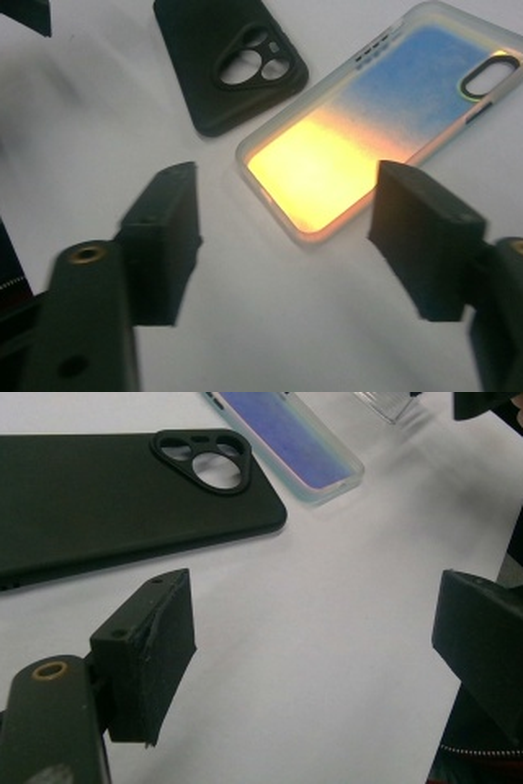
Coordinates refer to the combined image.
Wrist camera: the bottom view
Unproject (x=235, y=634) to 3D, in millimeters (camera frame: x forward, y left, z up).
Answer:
(172, 12, -22)

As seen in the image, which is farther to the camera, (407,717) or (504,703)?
(407,717)

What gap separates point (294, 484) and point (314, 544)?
0.05 metres

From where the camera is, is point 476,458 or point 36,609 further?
point 476,458

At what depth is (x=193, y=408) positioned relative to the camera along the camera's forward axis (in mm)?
245

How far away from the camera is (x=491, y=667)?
0.258 ft

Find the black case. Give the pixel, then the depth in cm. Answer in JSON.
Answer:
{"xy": [85, 497], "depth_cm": 16.8}

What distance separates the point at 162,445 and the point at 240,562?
8.2cm

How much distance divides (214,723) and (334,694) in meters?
0.06

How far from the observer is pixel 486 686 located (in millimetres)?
80

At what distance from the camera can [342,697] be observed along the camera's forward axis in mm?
175

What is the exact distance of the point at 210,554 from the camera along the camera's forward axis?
190mm

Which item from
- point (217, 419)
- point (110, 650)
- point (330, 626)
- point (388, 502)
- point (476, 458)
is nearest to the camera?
point (110, 650)

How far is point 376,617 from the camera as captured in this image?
0.688 ft

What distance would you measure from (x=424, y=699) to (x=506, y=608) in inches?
5.34

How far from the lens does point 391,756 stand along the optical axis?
6.63 inches

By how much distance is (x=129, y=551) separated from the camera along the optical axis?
0.16 meters

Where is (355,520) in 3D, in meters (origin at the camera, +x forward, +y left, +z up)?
(0.248, -0.067, 0.048)
